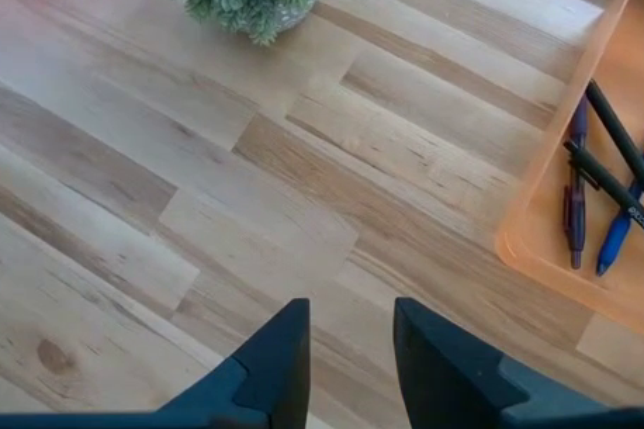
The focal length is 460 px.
Q: Q: how far are the fingertips from the orange bin @ (643, 301)? In mm, please. Digits only.
A: 306
